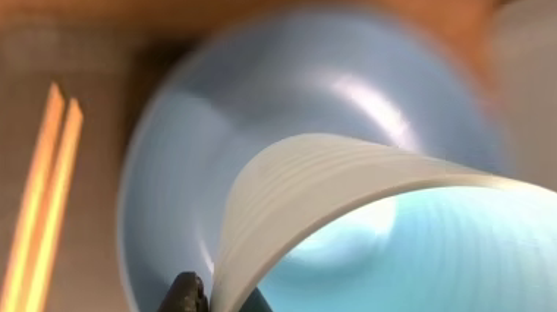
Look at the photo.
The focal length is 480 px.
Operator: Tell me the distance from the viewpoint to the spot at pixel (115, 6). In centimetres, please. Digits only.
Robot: 26.3
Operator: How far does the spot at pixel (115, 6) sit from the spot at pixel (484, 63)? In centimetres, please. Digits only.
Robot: 24.4
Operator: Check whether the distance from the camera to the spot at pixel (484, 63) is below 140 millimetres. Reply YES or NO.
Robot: NO.
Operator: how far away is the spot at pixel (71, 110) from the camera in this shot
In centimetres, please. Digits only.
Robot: 24.7
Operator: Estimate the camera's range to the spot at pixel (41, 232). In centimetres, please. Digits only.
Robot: 23.6
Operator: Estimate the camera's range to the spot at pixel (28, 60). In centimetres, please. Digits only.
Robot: 24.0
